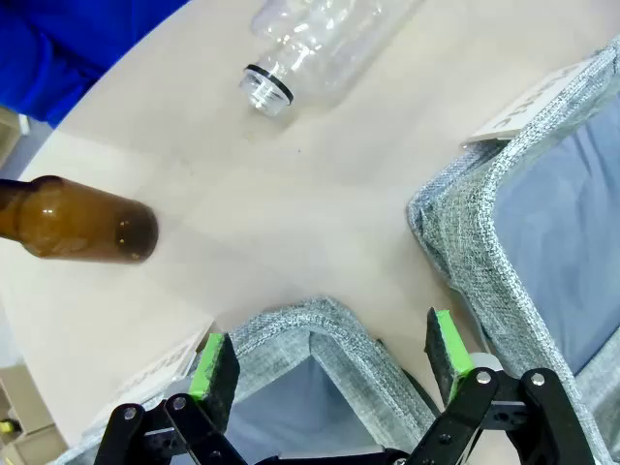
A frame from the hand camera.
How far from the spot at x=393, y=218 is the Bottle basket near x=292, y=325? 115 mm
Need depth of the Bottle basket near x=292, y=325 from the camera. 179 mm
What distance separates the spot at x=138, y=122 from the spot at x=560, y=389? 353 mm
Given the spot at x=560, y=389 and the spot at x=138, y=122, return the one closer to the camera. The spot at x=560, y=389
what depth is the spot at x=450, y=49 at 253 mm
How long would a straight line from the spot at x=537, y=372 to the spot at x=87, y=398 be? 366 mm
I'd like to know which is nearer the camera: the spot at x=537, y=372 or the spot at x=87, y=398. The spot at x=537, y=372
